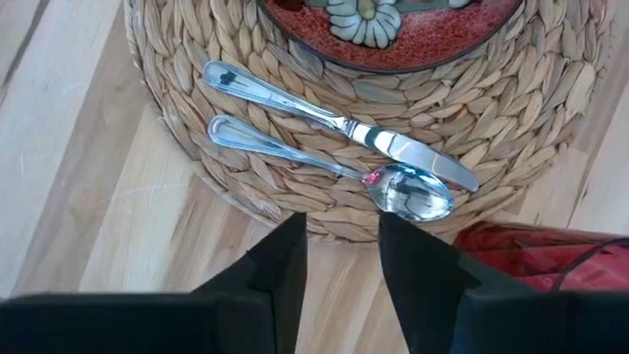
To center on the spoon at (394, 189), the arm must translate right.
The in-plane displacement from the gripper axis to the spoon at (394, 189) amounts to 4.3 cm right and 2.7 cm down.
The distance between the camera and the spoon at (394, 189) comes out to 21.5 cm.
